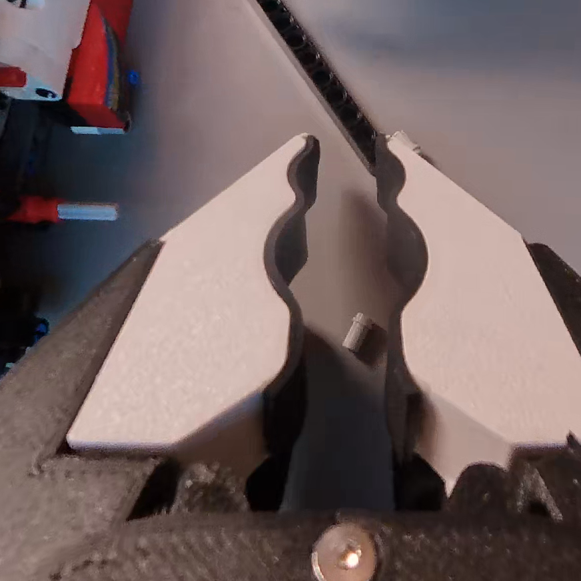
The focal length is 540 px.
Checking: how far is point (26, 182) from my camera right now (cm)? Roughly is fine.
around 16 centimetres

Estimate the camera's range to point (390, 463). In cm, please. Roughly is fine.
around 15 centimetres

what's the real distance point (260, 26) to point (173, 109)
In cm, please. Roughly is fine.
around 4 centimetres

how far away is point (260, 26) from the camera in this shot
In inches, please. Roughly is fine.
around 7 inches

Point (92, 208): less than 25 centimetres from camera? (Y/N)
Y

